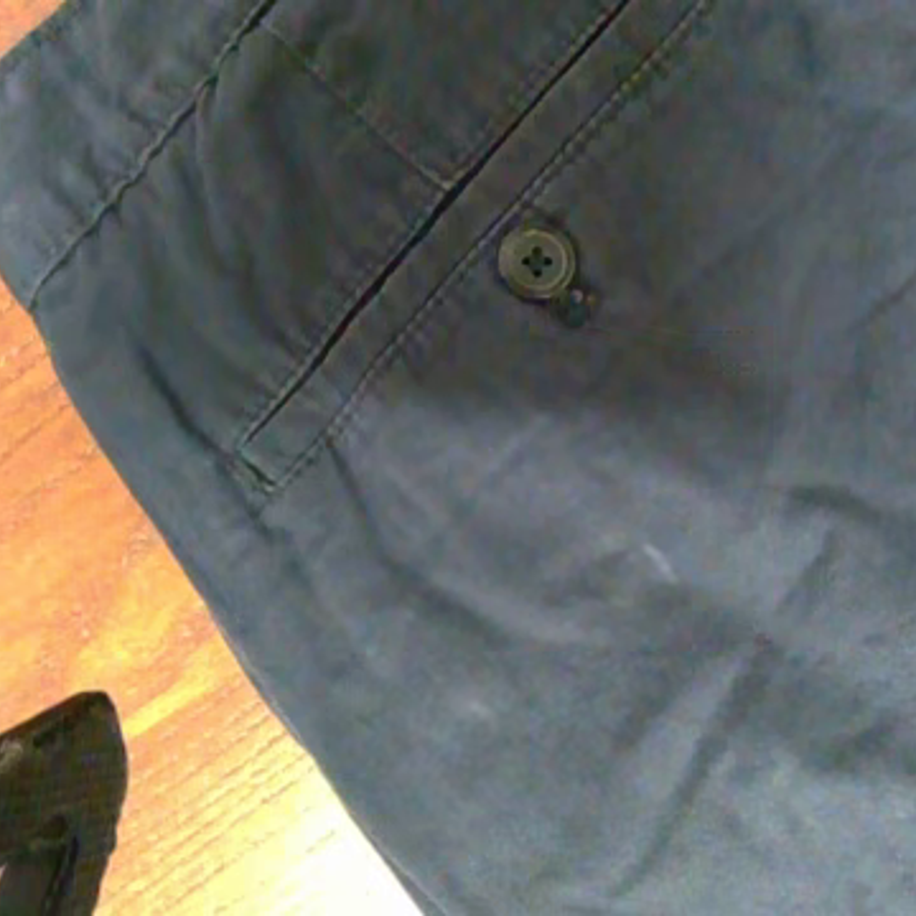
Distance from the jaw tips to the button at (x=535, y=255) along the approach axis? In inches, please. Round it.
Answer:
4 in
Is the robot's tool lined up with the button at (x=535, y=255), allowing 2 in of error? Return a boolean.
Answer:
true
